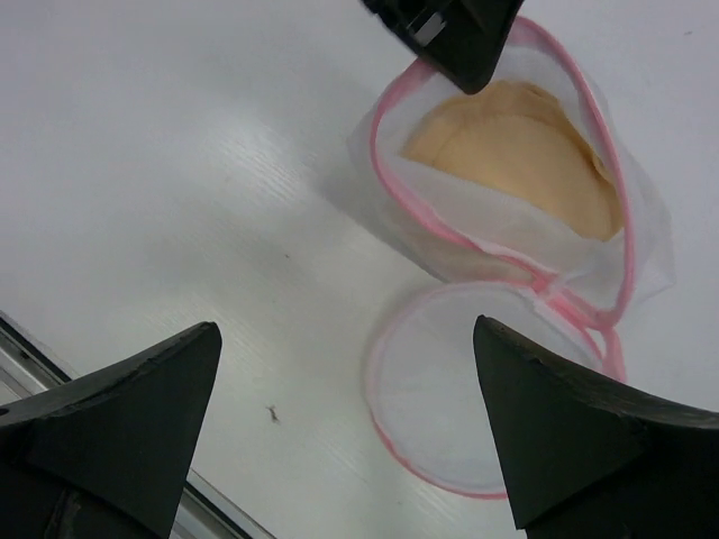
Tell me how far into the scene point (176, 245) sits, measured from the camera. -> roughly 13.5 inches
I'm trying to figure out if point (648, 493) or point (234, 136) is closer to the camera. Which? -> point (648, 493)
How far into the scene is point (620, 190), counting from the camera? -> roughly 13.0 inches
what is distance between point (648, 493) and point (234, 136) -> roughly 13.6 inches
Find the distance between point (189, 519) and the camera. -> roughly 13.0 inches
